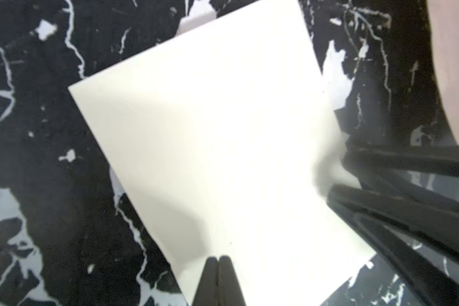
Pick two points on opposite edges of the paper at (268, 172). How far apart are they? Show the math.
True span ≈ 10.2 cm
Opposite edges: (146, 229), (340, 139)
Span in the image = sqrt((340 - 146)^2 + (229 - 139)^2) = 214 px
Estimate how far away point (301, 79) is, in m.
0.119
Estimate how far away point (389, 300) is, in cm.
14.8
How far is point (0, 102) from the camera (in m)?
0.083
